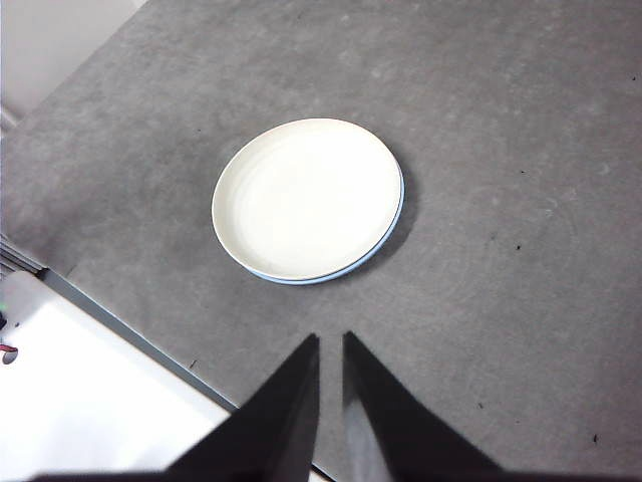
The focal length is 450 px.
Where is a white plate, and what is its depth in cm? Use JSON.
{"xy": [306, 203], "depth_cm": 49.5}
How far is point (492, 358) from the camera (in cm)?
37.6
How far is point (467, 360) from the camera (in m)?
0.380
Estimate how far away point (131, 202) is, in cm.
57.4
